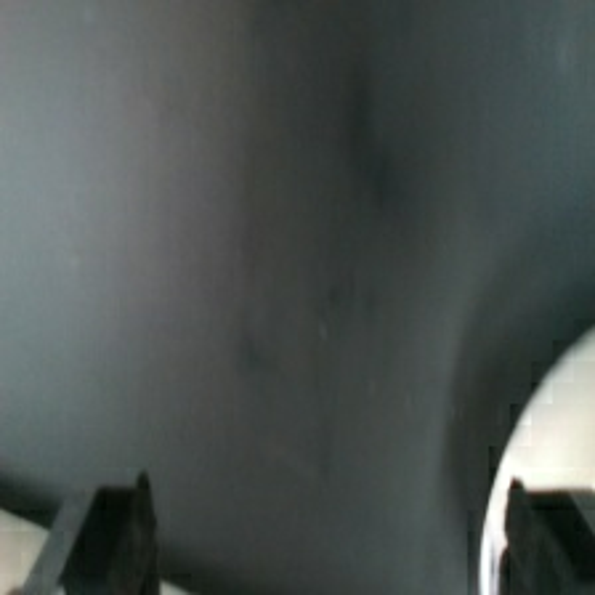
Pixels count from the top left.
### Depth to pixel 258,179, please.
5.3 in or so.

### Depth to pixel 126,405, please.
6.1 in or so.

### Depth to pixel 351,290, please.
5.5 in or so.

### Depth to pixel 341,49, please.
4.9 in or so.

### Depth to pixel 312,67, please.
4.9 in or so.

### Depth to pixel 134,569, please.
2.9 in or so.

